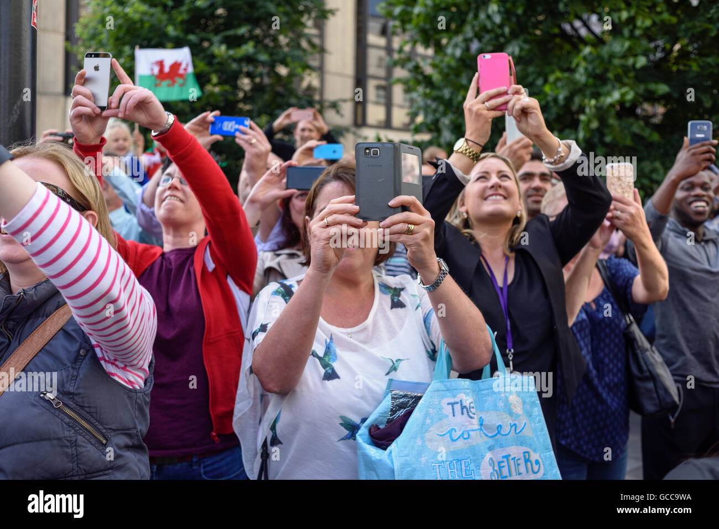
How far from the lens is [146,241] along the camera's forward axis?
4109 millimetres

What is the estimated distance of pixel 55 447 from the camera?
1424mm

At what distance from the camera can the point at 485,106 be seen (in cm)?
245

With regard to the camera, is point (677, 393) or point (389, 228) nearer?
point (389, 228)

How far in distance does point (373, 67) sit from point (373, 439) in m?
16.6

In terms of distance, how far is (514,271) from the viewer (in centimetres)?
264

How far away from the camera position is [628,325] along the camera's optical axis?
10.6ft

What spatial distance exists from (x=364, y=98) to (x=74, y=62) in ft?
22.9

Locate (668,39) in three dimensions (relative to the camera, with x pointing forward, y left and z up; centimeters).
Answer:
(655, -311, 226)

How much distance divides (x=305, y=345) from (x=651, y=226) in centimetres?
262

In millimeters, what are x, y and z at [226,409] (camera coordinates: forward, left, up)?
(2389, 488, -532)

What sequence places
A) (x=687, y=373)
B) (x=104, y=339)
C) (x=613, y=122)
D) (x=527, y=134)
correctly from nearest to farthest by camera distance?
(x=104, y=339) → (x=527, y=134) → (x=687, y=373) → (x=613, y=122)

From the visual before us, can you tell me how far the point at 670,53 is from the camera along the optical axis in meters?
6.81

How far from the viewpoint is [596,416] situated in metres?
3.09

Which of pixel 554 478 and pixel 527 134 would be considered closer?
pixel 554 478

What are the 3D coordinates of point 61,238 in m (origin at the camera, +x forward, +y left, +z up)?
(1.26, 0.58, 0.05)

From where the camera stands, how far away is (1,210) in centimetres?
120

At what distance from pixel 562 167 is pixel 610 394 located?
1.28 m

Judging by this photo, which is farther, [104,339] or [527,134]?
[527,134]

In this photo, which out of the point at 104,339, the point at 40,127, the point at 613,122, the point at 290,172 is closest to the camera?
the point at 104,339

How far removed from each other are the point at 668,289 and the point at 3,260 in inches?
125

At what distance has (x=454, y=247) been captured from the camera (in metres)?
2.56

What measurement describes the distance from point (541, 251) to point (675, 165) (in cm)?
123
